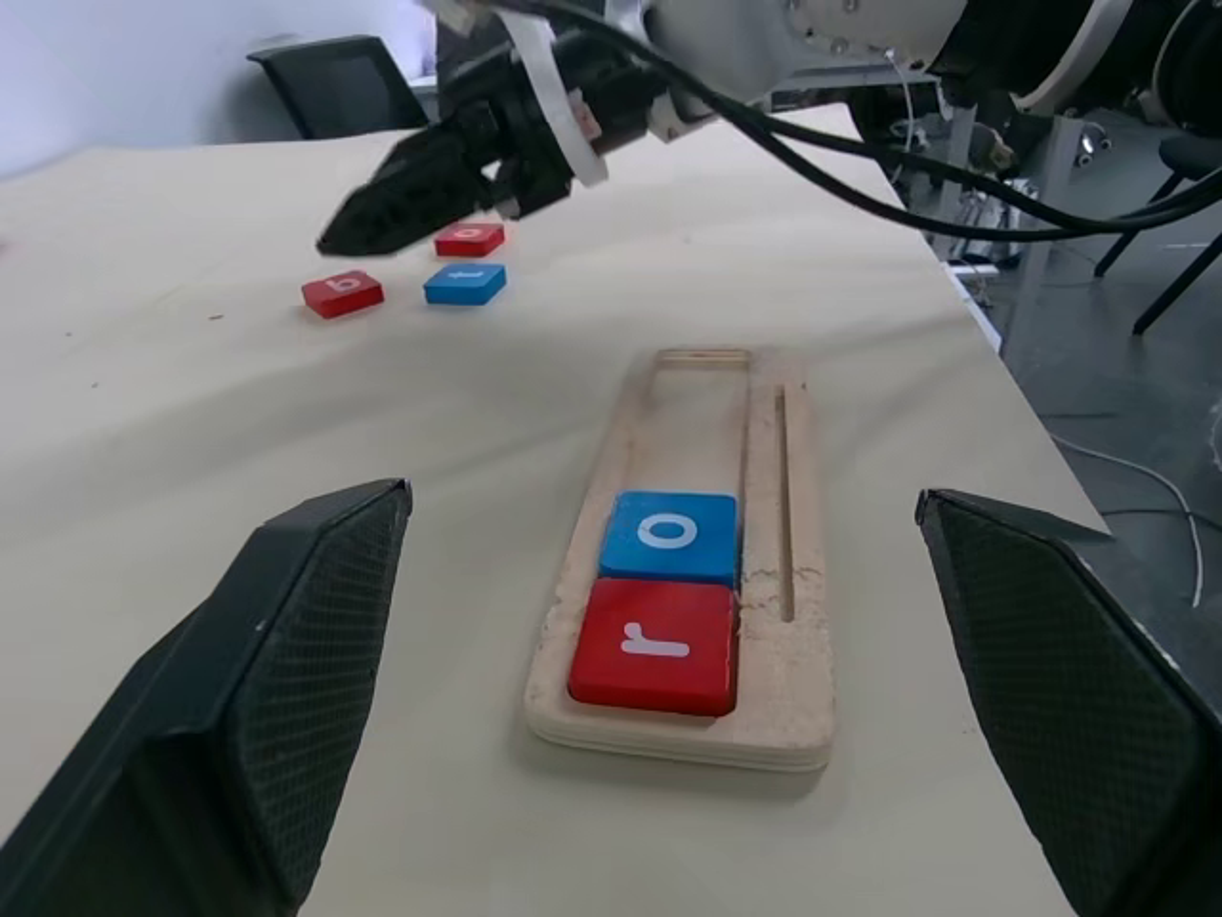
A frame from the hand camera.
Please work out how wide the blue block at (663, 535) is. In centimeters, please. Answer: Best guess: 3.0 centimeters.
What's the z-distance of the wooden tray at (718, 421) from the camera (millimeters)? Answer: Maybe 228 millimeters.
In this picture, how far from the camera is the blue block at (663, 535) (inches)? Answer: Depth: 6.8 inches.
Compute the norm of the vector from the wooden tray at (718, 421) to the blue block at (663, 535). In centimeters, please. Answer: roughly 6.6 centimeters
